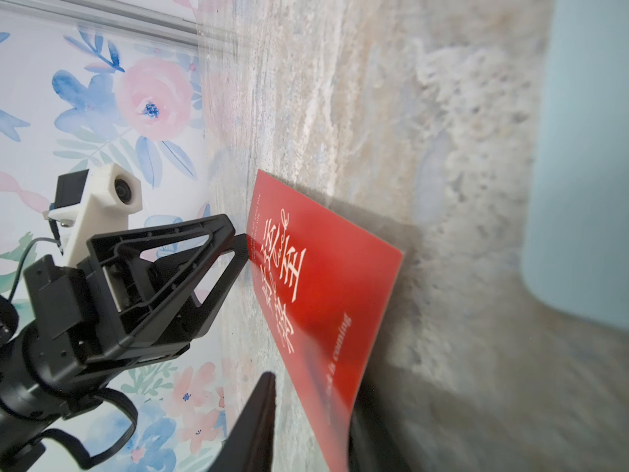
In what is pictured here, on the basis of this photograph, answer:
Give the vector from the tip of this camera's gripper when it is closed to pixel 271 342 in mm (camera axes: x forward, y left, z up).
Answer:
(93, 32, -20)

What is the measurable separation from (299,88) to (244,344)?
225 millimetres

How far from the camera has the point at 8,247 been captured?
0.39 metres

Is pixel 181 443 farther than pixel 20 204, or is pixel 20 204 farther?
pixel 181 443

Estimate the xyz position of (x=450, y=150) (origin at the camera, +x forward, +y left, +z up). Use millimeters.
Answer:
(60, -31, 18)

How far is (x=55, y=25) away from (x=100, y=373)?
57.7 centimetres

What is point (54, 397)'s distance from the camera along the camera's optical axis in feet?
0.50

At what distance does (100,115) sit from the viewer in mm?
449

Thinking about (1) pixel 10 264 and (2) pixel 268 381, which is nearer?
(2) pixel 268 381

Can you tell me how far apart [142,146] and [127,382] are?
14.70 inches

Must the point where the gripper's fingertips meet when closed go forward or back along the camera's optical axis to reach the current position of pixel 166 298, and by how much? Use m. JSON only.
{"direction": "forward", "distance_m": 0.052}

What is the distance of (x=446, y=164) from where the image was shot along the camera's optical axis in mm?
61

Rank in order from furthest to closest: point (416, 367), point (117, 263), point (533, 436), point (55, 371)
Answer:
point (117, 263)
point (55, 371)
point (416, 367)
point (533, 436)

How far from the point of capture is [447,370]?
6.4cm

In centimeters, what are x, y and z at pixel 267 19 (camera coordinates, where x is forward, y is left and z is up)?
(15.8, 2.8, 12.0)

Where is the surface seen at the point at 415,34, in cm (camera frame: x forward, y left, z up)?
(6.7, -2.6, 4.8)

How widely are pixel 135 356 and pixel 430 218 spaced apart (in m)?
0.17

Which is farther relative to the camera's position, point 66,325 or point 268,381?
point 66,325

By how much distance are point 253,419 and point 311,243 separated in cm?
5.6

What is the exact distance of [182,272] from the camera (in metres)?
0.15

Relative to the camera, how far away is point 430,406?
0.226ft

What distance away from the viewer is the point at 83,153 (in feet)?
1.43

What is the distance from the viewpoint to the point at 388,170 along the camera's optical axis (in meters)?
0.08

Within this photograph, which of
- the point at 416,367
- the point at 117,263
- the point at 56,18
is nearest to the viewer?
the point at 416,367

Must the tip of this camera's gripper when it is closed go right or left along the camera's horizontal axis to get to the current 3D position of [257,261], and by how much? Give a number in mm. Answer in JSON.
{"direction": "left", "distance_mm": 38}

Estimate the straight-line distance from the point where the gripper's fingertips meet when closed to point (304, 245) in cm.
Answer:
4.9

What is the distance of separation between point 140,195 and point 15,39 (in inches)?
17.77
